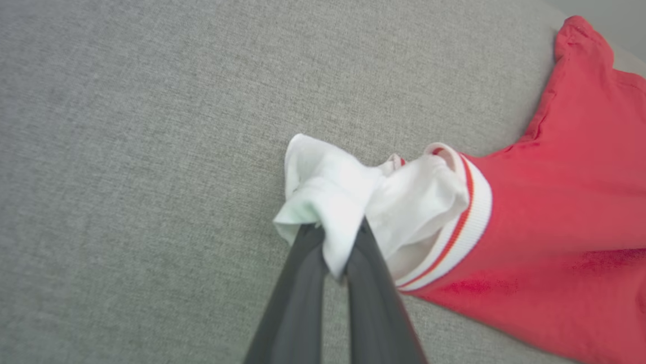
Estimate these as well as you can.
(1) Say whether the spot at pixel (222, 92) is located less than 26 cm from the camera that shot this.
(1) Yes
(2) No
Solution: 1
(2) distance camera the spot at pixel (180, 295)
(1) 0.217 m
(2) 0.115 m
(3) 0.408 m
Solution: 2
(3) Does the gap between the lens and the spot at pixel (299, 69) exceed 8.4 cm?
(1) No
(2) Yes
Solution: 2
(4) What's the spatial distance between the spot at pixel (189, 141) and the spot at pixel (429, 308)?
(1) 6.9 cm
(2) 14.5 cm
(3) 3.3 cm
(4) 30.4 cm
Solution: 2
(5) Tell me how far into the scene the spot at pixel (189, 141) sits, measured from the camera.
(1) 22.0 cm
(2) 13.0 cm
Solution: 2
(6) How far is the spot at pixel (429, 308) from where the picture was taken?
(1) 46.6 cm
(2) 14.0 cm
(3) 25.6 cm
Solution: 2
